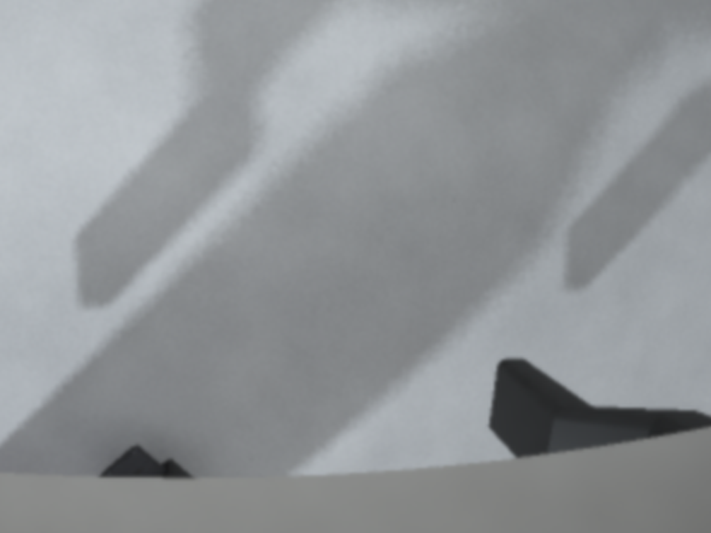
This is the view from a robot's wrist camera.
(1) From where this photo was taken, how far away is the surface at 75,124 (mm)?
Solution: around 130mm
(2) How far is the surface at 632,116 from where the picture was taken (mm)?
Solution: around 160mm
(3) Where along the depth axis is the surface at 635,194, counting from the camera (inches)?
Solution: around 6.5in
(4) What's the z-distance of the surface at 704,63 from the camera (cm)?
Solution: around 16.3cm
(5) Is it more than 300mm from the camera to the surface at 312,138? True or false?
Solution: false
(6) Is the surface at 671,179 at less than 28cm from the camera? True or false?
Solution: true
